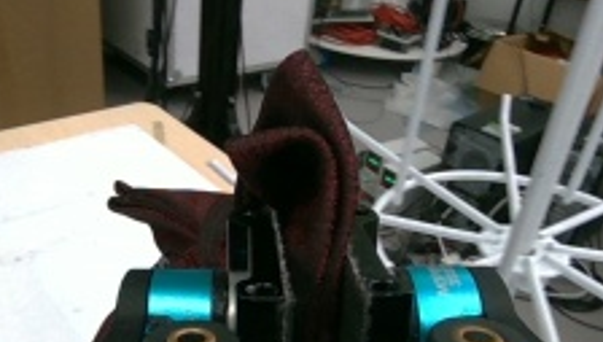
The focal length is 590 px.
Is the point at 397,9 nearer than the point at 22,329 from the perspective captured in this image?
No

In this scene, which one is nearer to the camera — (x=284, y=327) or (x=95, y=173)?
(x=284, y=327)

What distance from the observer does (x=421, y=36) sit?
3.239 metres

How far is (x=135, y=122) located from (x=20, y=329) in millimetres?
418

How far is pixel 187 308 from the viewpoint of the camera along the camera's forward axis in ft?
0.268

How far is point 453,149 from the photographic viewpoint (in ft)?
5.591

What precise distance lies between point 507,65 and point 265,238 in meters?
2.793

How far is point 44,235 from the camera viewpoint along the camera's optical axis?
496mm

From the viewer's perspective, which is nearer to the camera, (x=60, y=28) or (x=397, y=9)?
(x=60, y=28)

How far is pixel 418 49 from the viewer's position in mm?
3168

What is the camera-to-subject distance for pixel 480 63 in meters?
3.373

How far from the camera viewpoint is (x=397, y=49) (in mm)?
3127

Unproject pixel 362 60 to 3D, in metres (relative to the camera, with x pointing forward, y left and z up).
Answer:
(3.387, -0.324, 0.607)

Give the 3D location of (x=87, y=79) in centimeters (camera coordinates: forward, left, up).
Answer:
(216.1, 80.5, 34.4)

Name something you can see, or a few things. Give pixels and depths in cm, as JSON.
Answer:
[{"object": "cloth", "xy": [300, 173], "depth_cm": 10.3}]

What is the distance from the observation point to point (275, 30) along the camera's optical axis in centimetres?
276.1

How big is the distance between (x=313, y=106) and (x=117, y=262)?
419 millimetres

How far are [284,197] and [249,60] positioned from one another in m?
2.650
